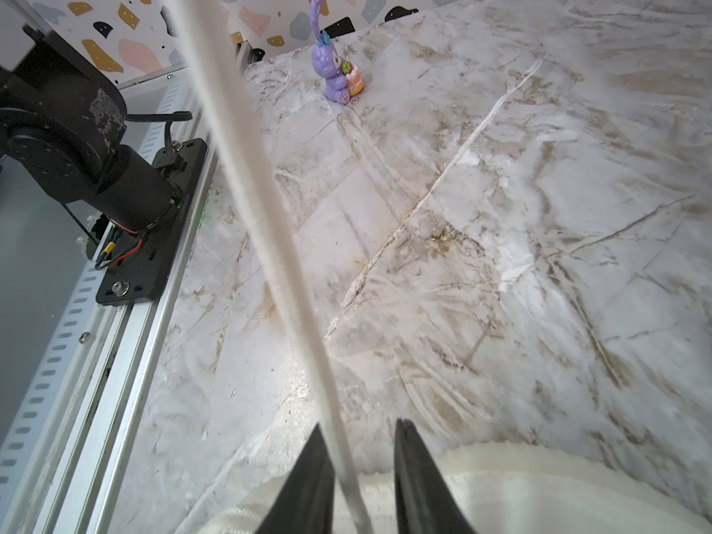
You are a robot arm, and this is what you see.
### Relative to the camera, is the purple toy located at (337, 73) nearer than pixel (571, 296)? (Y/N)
N

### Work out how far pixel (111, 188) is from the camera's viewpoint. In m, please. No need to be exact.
Close to 0.27 m.

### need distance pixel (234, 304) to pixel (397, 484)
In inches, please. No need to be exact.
It comes to 9 in.

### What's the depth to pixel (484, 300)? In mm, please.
Estimated at 205 mm.

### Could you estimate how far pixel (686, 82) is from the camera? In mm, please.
That's 235 mm.

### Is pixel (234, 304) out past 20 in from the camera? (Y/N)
N

